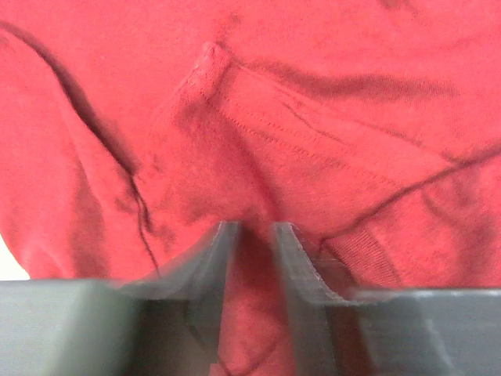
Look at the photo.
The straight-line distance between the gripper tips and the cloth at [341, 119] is 6.7 cm.
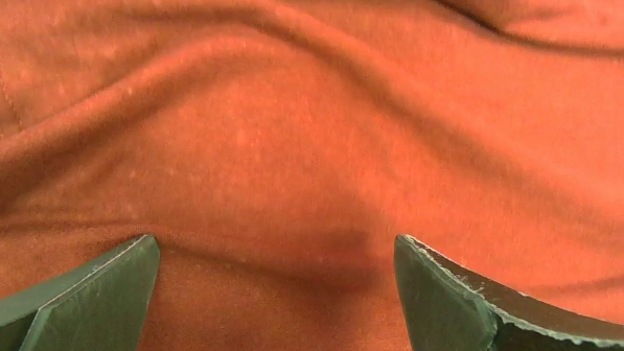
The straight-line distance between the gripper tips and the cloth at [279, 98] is 5.7 cm.
